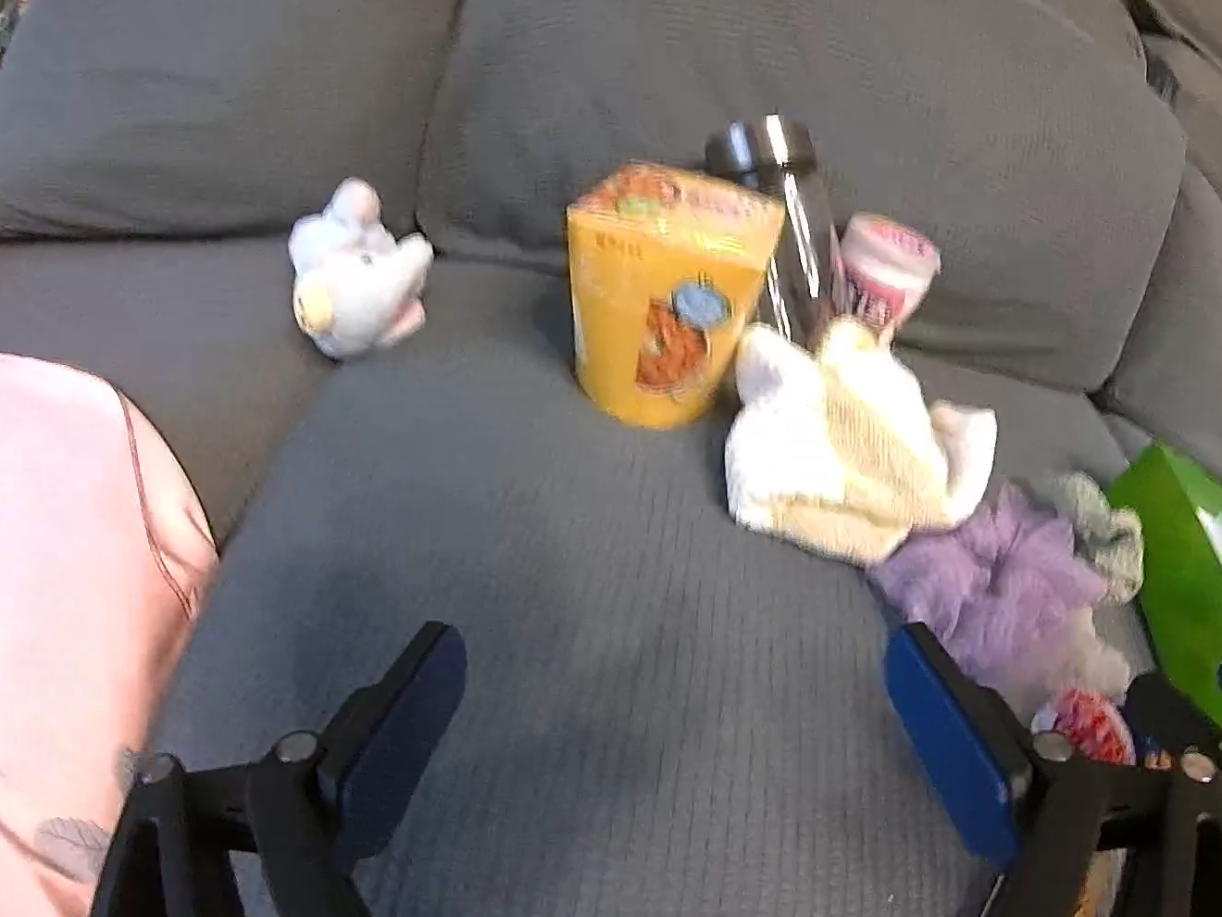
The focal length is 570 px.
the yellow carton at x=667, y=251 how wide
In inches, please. 3.2 inches
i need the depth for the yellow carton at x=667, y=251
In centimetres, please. 21.2 centimetres
